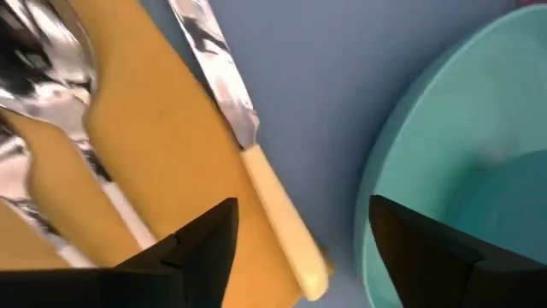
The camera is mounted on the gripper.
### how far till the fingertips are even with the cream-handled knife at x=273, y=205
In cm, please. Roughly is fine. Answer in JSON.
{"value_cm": 3}

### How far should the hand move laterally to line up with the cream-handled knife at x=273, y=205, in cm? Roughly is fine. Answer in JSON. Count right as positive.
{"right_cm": -1}

